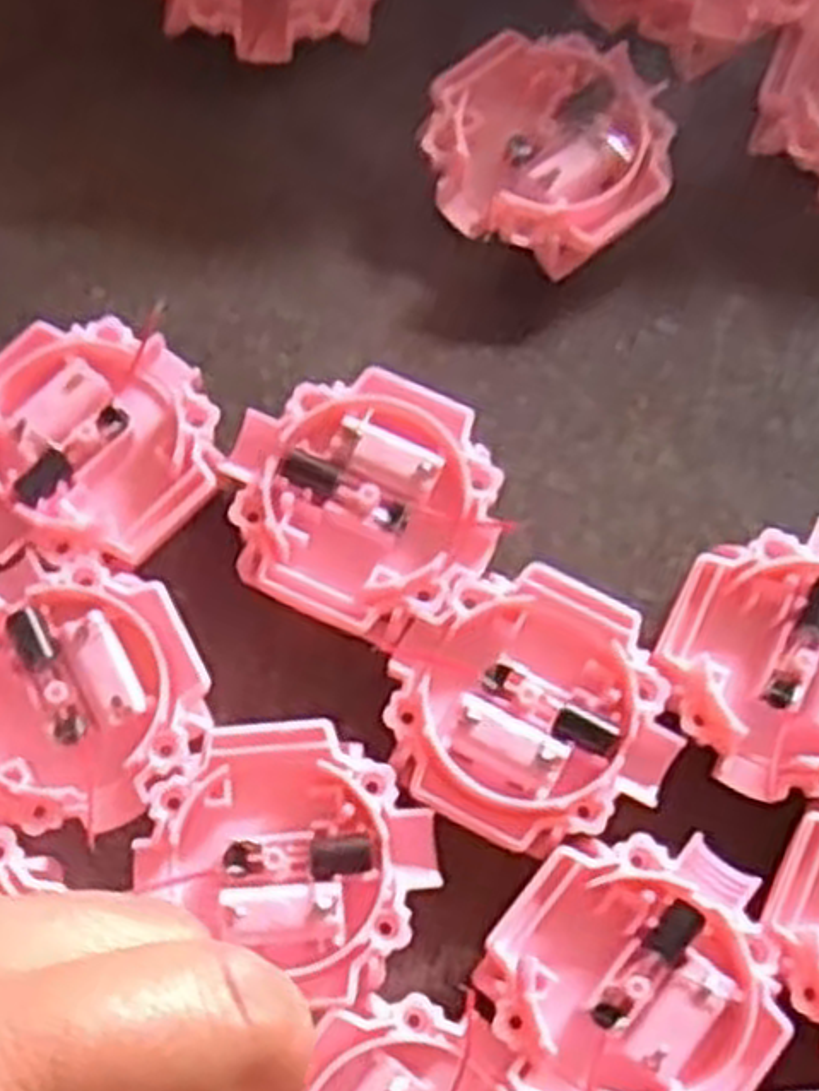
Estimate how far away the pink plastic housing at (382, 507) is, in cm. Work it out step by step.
Opposite edges: (229, 520), (497, 520)
Physical size ≈ 5.5 cm
Size in pixels = 497 − 229 = 268 px
Focal length ≈ 1290 px
Depth = focal length × physical size / size in pixels = 1290 × 5.5 / 268 = 26.5 cm
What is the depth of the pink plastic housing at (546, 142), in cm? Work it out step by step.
Opposite edges: (420, 137), (673, 137)
Physical size ≈ 5.6 cm
Size in pixels = 673 − 420 = 253 px
Depth = focal length × physical size / size in pixels = 1290 × 5.6 / 253 = 28.6 cm
